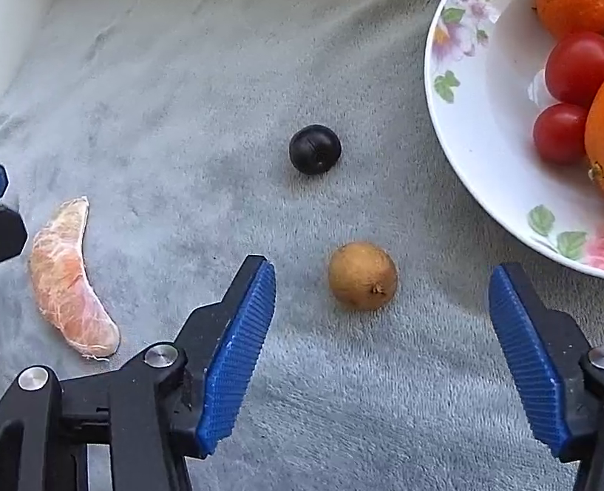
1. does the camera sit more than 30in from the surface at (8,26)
no
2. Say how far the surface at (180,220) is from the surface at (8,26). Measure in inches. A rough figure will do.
13
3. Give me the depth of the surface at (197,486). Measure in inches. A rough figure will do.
8
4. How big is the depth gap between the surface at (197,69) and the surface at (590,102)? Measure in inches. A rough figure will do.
5
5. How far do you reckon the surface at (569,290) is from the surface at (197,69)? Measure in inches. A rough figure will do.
9
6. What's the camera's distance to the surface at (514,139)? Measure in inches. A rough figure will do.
6
